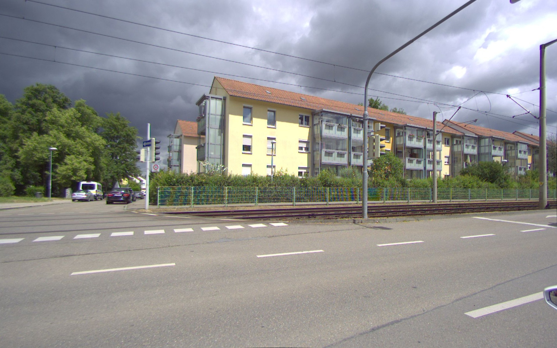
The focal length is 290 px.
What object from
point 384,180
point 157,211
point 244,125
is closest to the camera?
point 157,211

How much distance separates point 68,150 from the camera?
42.9 meters

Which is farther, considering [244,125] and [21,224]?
[244,125]

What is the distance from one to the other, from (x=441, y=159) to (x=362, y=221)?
37478mm

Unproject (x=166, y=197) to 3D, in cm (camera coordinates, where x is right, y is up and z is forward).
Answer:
(-577, -104, 1446)

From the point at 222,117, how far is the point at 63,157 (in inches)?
1287

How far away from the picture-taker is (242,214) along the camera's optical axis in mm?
12979

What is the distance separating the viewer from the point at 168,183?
1730 centimetres

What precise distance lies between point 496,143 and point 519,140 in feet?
11.6

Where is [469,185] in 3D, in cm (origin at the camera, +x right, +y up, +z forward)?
(1884, -86, 2845)

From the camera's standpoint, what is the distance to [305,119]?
31546 millimetres

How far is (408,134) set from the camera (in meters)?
35.0

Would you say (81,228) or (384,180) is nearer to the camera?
(81,228)

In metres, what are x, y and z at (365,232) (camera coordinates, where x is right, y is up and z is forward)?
(2.40, -1.54, 8.09)

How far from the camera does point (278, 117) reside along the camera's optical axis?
28384mm

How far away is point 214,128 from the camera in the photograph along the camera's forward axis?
26.2 meters

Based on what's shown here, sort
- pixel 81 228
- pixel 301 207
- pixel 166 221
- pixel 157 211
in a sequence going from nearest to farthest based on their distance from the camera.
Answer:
pixel 81 228, pixel 166 221, pixel 157 211, pixel 301 207

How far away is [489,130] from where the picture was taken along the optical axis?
49.5 metres

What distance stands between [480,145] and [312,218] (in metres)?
42.9

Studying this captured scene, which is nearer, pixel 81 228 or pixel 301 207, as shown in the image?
pixel 81 228

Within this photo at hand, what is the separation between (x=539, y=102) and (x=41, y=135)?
56.8 meters

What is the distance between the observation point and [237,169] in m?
26.2

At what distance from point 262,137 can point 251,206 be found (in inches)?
497
